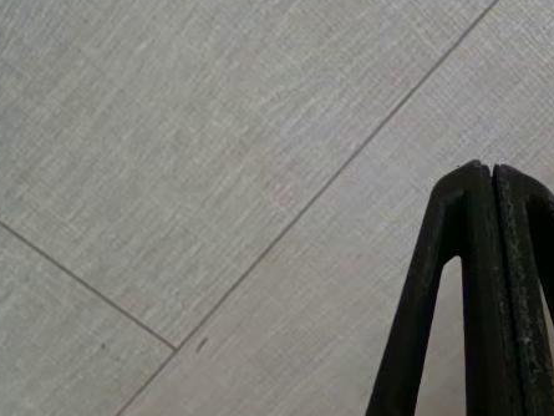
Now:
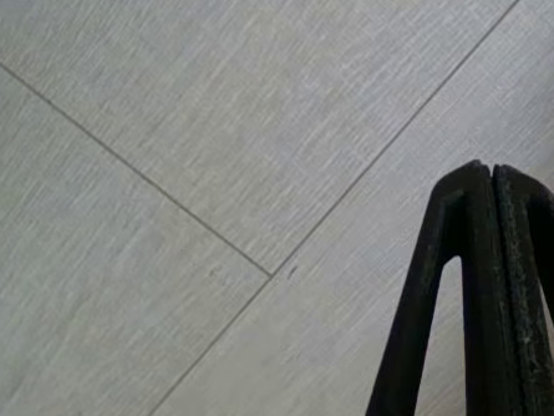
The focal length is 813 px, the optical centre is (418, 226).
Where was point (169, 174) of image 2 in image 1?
[46, 230]
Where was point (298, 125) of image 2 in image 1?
[205, 171]
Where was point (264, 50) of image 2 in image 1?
[161, 79]
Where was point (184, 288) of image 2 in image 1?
[69, 365]
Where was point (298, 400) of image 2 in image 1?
out of view
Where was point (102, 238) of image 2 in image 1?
out of view
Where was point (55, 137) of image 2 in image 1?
out of view
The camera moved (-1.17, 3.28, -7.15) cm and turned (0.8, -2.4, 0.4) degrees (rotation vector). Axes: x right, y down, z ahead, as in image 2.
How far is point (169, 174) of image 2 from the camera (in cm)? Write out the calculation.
Same point in image 1: (46, 230)
Lens distortion: small
Corrected for the turn = (46, 230) rotated by (-0.8, 2.4, -0.4) degrees = (86, 244)
Disparity in x = 86 − 169 = -83 px
Pixels from centre = 86 − 418 = -332 px
Depth = (focal length × move right − pixels from centre × move ahead) ÷ disparity = (813 × (-1.17) − (-332) × (-7.15)) ÷ (-83) = (-951.21 − 2373.8) ÷ (-83) = -3325.01 ÷ (-83) = 40.1 cm
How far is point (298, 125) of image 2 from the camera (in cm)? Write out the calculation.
Same point in image 1: (205, 171)
Lens distortion: small
Corrected for the turn = (205, 171) rotated by (-0.8, 2.4, -0.4) degrees = (241, 184)
Disparity in y = 184 − 125 = 59 px
Pixels from centre = 184 − 226 = -42 px
Depth = (focal length × move down − pixels from centre × move ahead) ÷ disparity = (813 × 3.28 − (-42) × (-7.15)) ÷ 59 = (2666.64 − 300.3) ÷ 59 = 2366.34 ÷ 59 = 40.1 cm
